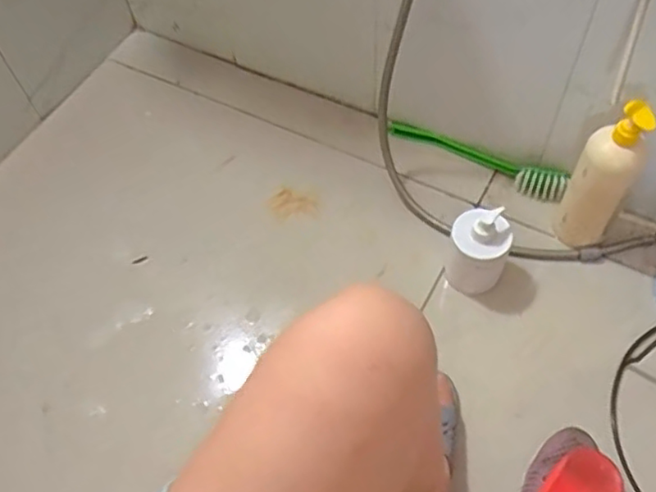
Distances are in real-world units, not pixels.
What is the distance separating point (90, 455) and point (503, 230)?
0.648 m

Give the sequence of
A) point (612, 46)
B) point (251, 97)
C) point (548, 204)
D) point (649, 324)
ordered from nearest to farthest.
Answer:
point (612, 46), point (649, 324), point (548, 204), point (251, 97)

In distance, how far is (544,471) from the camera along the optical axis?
78.1 centimetres

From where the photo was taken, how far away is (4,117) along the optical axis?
1.139 meters

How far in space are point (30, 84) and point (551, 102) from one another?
2.994 ft

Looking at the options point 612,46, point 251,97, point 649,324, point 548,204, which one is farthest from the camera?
point 251,97

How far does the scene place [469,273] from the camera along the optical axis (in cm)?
92.9

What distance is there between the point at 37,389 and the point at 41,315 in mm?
123

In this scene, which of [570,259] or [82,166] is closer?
[570,259]

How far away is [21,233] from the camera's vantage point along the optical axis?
1065 millimetres

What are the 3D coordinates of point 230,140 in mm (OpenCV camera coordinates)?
(-172, -187, 1138)

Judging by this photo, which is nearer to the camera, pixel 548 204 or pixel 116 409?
pixel 116 409

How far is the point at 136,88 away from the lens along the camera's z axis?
3.979 ft

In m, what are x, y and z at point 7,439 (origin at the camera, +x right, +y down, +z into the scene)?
(-0.438, 0.264, 0.877)

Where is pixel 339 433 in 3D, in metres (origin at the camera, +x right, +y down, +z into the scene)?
(0.007, 0.114, 0.390)

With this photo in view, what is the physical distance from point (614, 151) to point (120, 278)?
74.1cm

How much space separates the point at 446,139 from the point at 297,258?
1.073 ft

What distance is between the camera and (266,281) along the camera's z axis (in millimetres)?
999

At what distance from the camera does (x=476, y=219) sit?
89.6cm

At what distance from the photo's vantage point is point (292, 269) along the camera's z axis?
101.8 centimetres

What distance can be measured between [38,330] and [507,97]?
31.54 inches

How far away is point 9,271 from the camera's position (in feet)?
3.378

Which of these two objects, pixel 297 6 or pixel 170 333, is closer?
pixel 170 333
